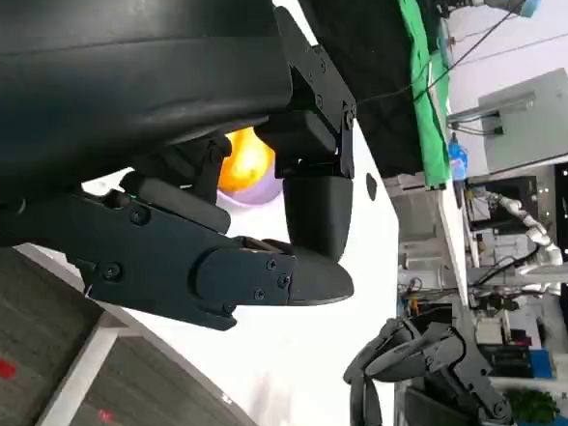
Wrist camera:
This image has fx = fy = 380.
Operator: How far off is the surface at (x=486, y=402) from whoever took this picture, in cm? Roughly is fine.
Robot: 22 centimetres
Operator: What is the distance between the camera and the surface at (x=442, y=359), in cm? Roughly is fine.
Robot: 22 centimetres
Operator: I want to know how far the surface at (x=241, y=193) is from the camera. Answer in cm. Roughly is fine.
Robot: 33 centimetres
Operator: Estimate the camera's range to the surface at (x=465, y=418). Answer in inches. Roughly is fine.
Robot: 9 inches
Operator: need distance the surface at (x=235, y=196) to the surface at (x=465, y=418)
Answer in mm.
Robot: 227 millimetres
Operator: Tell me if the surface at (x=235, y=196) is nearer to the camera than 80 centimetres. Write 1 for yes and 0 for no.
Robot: 1
